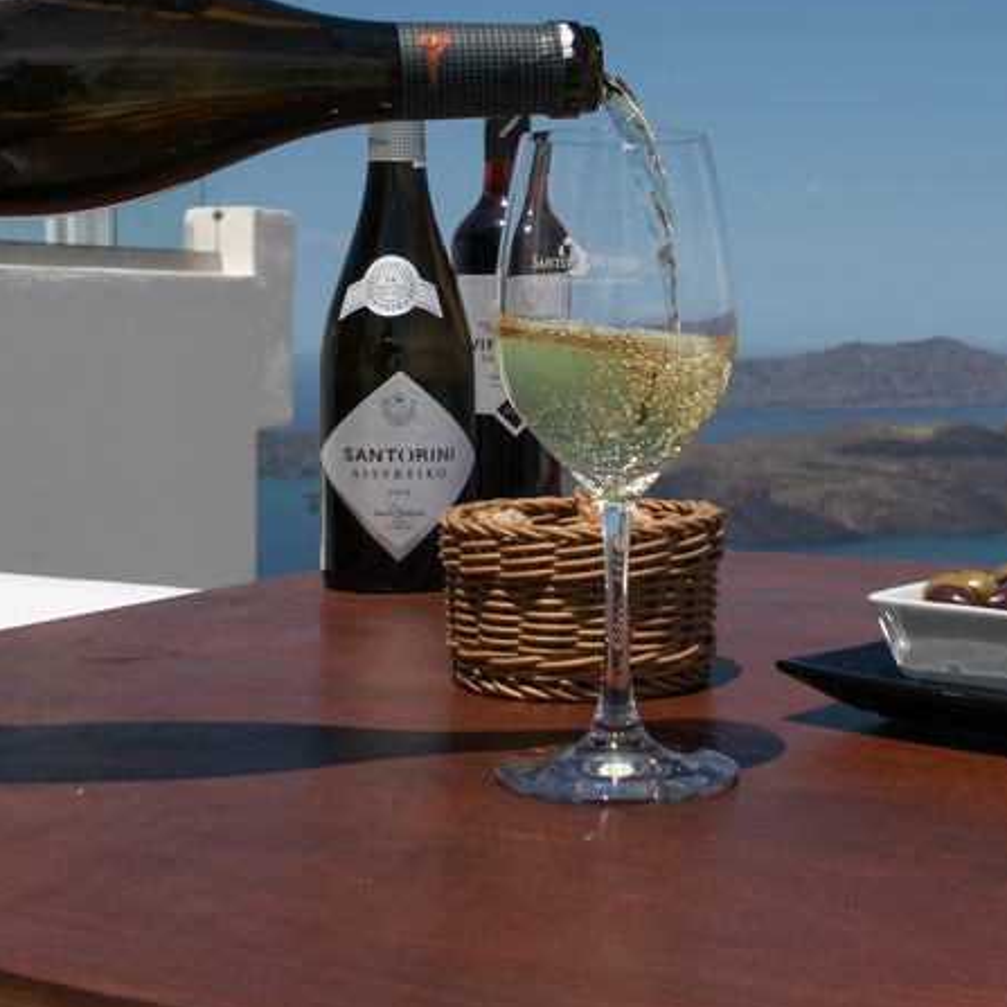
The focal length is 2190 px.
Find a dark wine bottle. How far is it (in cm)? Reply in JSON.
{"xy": [10, 68], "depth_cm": 74.4}
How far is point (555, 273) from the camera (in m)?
0.712
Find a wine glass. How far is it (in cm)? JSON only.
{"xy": [618, 395], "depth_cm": 71.9}
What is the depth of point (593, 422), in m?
0.723
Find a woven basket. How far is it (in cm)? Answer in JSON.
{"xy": [562, 598], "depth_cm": 82.1}
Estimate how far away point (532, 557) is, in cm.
81.9
